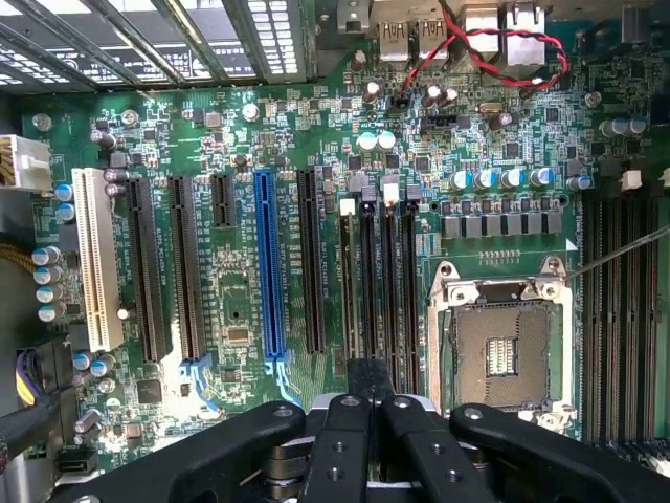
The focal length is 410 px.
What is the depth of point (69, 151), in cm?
19.9
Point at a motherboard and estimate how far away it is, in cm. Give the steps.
Position in the image: (254, 238)
Edges: (41, 267), (642, 234)
Size in the image = sqrt((642 - 41)^2 + (267 - 234)^2) = 602 px
Actual size ≈ 30.1 cm
Distance = focal length * actual size / size in the image = 410 * 30.1 / 602 = 20.5 cm
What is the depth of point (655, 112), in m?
0.21
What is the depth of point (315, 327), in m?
0.21
